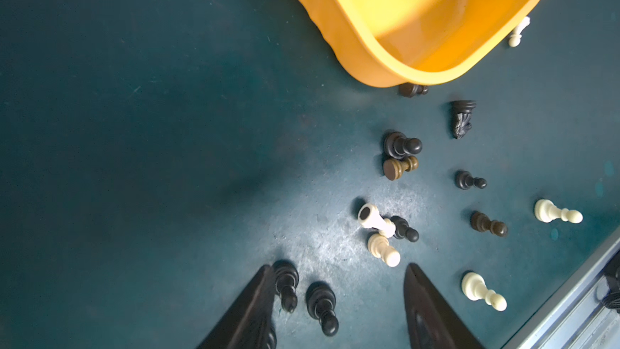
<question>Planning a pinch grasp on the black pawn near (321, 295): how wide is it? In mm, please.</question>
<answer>About 19mm</answer>
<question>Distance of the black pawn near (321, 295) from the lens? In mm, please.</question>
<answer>About 166mm</answer>
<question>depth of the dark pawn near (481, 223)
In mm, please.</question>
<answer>About 209mm</answer>
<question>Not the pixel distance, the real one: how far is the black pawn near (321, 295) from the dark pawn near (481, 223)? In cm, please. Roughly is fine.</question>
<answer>About 15cm</answer>
